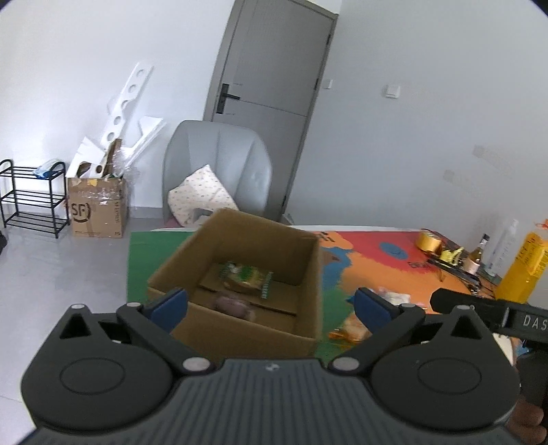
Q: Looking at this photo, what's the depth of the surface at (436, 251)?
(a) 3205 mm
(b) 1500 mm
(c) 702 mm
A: c
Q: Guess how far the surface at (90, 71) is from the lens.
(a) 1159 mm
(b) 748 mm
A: a
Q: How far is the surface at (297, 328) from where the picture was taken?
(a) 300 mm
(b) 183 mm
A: a
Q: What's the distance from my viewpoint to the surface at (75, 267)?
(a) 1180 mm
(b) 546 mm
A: a
